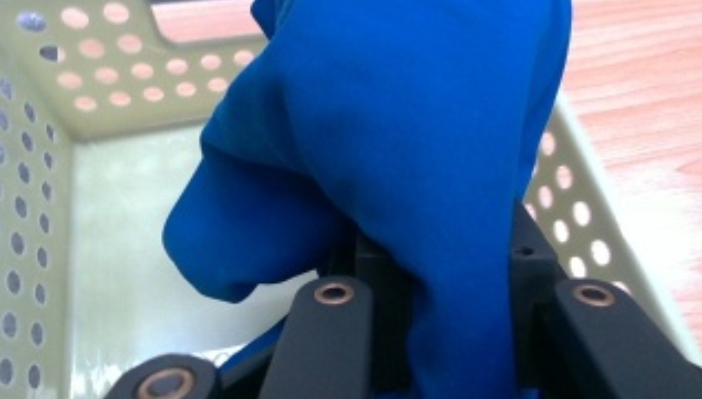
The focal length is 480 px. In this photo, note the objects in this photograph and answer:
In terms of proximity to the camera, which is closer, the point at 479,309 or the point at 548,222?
the point at 479,309

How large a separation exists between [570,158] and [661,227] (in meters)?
0.116

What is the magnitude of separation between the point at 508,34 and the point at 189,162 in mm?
201

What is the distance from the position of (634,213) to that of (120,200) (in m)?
0.257

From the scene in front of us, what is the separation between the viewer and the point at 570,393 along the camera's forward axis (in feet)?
0.211

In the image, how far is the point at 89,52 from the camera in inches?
8.19

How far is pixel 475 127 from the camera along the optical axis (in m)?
0.067

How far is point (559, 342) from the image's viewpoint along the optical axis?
6.7 cm

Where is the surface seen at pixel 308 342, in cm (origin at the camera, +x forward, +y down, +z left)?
(6.3, 1.8, 0.5)

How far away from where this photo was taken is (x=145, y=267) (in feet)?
0.718

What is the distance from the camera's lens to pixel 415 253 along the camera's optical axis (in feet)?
0.231

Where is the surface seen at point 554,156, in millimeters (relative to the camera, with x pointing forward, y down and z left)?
(173, -16, -76)

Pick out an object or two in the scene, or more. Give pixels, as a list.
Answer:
- blue cloth [410, 123]

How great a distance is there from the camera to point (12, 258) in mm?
180

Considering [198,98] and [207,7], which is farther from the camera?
[207,7]

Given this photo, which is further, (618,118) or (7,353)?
(618,118)

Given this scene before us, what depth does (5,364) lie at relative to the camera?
167 millimetres

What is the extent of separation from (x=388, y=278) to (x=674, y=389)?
0.133ft
